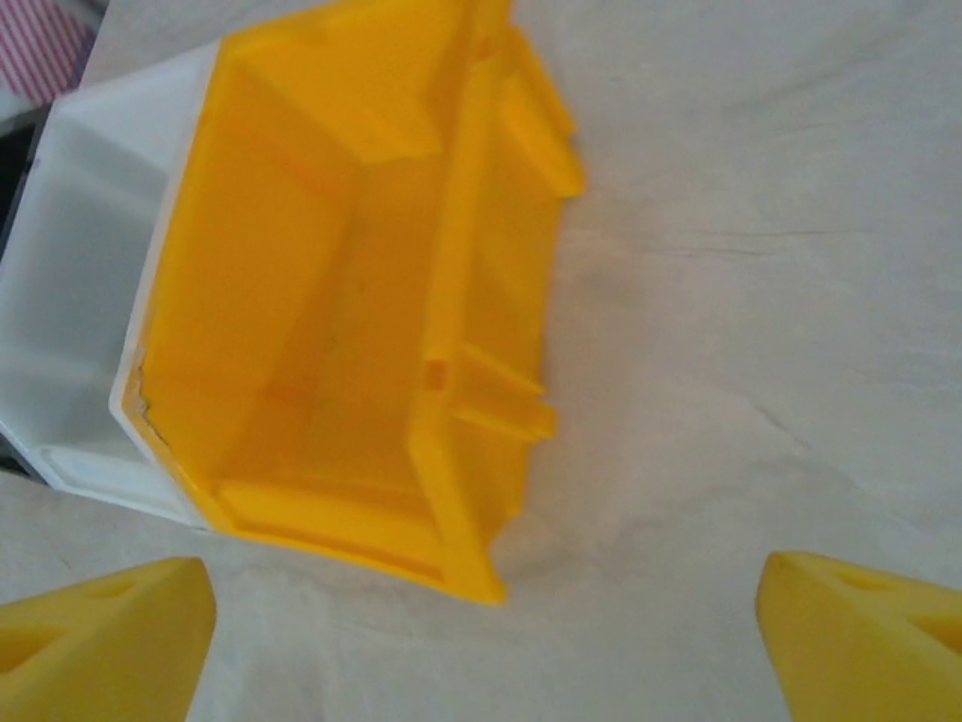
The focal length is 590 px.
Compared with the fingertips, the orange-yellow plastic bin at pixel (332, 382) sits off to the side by 0.061 metres left.
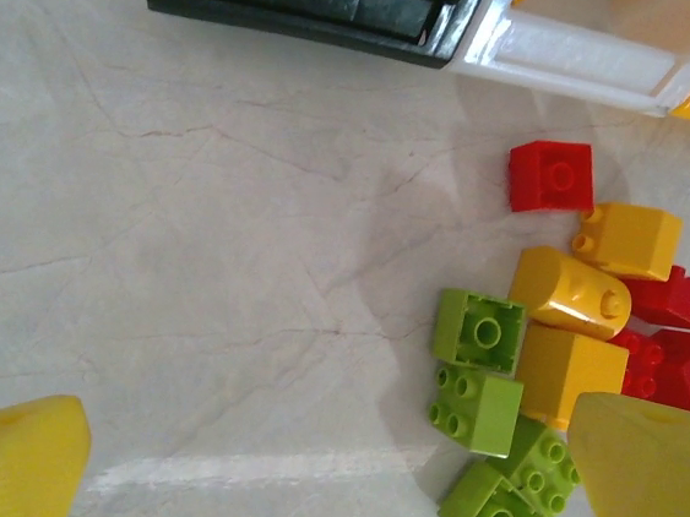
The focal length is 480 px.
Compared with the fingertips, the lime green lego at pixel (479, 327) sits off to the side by 0.070 metres right.
